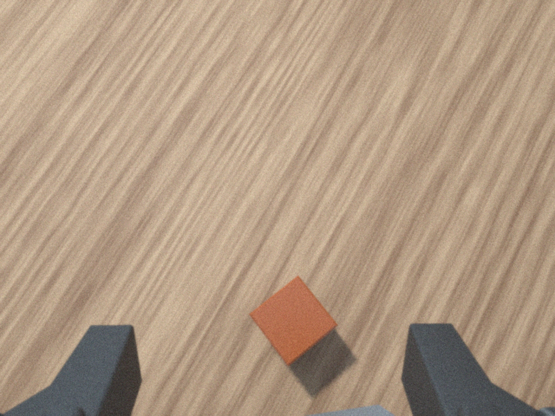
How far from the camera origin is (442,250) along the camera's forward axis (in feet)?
0.63

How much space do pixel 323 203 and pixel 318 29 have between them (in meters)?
0.08

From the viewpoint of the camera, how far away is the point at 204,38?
0.737ft

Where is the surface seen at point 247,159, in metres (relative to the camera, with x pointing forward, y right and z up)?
(0.207, -0.013, 0.021)

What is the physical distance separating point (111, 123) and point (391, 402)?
160mm

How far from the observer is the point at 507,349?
0.18 meters

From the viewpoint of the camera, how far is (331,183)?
0.665 ft

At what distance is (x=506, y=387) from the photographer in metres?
0.18

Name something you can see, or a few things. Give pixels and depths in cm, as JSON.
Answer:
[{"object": "cube", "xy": [293, 320], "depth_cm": 16.7}]

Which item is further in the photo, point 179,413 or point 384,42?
point 384,42

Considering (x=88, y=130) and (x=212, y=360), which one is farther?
(x=88, y=130)

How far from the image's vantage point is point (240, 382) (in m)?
0.18

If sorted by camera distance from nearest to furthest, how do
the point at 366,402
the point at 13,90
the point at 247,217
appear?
the point at 366,402 < the point at 247,217 < the point at 13,90

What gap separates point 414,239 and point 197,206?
0.288 feet

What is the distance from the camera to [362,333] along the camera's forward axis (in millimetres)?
186

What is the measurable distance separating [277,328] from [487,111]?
0.13 meters

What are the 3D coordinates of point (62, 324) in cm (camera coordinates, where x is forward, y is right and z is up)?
(19.2, -8.3, -4.5)

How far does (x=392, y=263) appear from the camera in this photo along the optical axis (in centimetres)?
19.2
